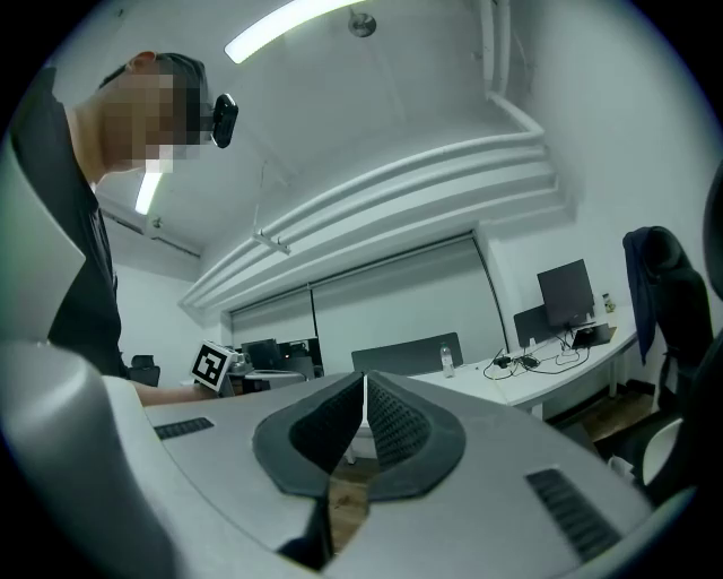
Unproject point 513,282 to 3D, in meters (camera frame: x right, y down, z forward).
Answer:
(1.103, -0.041, 1.021)

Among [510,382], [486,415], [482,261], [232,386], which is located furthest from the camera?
[482,261]

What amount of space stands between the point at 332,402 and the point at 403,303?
4.844 feet

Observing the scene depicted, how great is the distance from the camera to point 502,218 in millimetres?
1130

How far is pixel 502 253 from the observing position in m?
1.082

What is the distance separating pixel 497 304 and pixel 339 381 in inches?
62.57

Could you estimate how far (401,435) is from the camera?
6.5 cm

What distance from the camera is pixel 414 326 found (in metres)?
1.434

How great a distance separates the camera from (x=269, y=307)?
6.967ft

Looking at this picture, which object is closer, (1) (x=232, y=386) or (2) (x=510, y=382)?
(1) (x=232, y=386)

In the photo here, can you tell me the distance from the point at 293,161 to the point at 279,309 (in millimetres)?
1915

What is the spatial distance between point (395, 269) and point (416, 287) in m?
0.257

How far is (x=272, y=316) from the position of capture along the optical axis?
81.59 inches

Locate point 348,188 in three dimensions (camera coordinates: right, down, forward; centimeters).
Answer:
(-9.8, -64.5, 101.2)

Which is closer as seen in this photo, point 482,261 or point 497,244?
point 497,244

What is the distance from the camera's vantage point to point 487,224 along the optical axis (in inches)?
45.52

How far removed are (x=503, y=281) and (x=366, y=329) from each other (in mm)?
1216

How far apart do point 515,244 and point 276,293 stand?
2.548m

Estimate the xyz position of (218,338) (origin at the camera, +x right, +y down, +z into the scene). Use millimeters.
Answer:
(-2338, 821, 2202)

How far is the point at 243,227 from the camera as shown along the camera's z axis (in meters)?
2.211

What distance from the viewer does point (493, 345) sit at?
3.826 ft

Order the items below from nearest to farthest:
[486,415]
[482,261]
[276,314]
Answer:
[486,415], [482,261], [276,314]

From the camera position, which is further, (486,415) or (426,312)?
(426,312)
